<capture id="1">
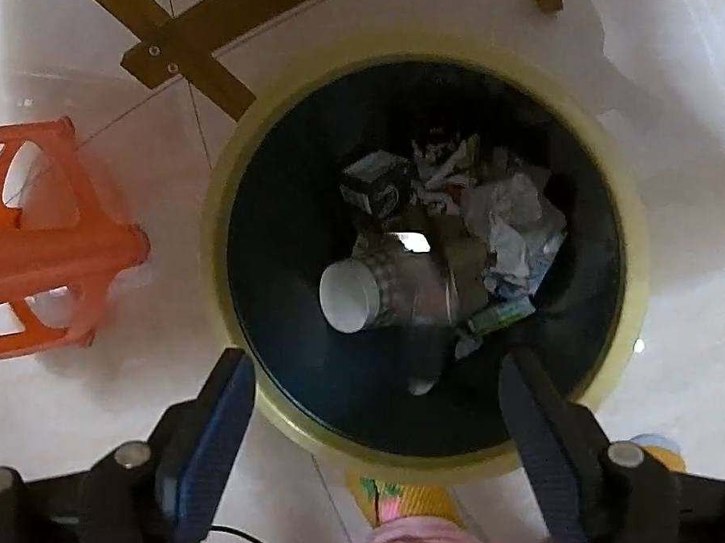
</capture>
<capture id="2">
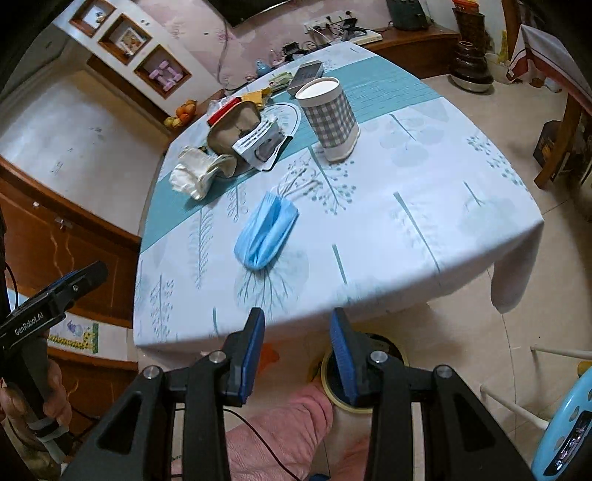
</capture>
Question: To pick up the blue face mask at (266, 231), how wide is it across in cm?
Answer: Around 4.8 centimetres across.

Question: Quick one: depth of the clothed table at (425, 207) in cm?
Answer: 19.0 centimetres or so.

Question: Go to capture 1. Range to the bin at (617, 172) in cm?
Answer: I'd say 19.9 centimetres.

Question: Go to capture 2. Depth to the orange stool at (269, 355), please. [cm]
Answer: Roughly 85.8 centimetres from the viewpoint.

